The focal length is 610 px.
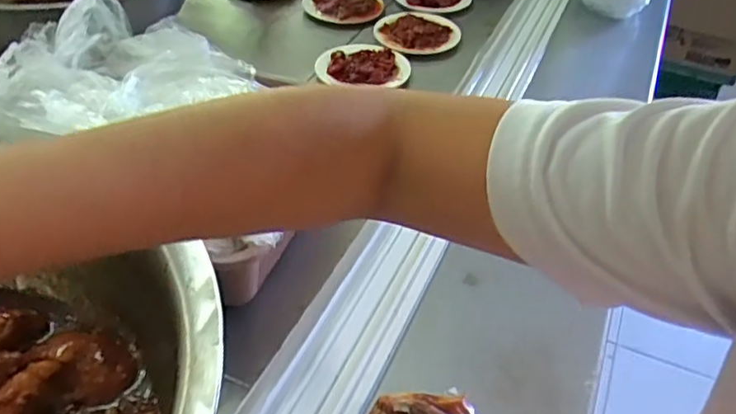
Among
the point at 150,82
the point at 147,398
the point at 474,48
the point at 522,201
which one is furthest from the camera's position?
the point at 474,48

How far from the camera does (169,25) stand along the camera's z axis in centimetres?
73.6

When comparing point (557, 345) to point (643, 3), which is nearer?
point (557, 345)

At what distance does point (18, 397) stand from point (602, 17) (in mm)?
1185

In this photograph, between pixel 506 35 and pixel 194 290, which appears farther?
pixel 506 35

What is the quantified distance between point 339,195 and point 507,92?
75.9cm

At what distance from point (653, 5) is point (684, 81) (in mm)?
1360

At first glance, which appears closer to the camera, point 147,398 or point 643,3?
point 147,398

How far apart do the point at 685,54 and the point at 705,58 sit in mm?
123

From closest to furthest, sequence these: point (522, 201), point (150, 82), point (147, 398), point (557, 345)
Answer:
point (522, 201)
point (147, 398)
point (557, 345)
point (150, 82)

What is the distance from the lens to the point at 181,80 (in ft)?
2.300

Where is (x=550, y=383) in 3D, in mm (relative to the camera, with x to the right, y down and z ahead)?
(169, 163, 564)

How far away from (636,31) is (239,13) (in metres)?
0.755

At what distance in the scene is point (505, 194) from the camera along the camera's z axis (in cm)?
26.5

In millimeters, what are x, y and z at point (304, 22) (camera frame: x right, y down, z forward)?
(-113, -328, 1090)

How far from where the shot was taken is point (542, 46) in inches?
42.10

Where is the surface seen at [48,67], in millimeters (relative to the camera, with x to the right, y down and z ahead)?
(-354, -155, 683)

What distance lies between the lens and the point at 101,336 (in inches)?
21.07

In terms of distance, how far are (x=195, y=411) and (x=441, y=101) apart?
0.215 metres

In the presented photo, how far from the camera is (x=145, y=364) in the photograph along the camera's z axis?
52.9 cm

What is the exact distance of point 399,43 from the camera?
1020 mm

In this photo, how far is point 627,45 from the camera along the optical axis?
1191 mm

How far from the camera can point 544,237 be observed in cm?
26.4
